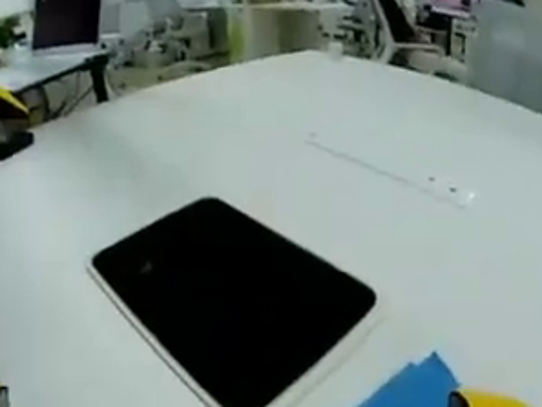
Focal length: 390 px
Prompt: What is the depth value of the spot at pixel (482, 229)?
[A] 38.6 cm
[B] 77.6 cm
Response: A

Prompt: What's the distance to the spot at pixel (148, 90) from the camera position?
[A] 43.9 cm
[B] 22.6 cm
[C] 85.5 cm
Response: C

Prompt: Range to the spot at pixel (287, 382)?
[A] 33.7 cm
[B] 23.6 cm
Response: B

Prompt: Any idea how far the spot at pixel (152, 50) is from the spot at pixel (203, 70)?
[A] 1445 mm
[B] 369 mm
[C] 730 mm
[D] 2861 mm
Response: C

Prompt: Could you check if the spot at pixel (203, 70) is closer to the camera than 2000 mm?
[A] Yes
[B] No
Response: B

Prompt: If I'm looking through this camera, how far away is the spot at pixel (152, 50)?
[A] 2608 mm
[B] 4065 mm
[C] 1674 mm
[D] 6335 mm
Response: B

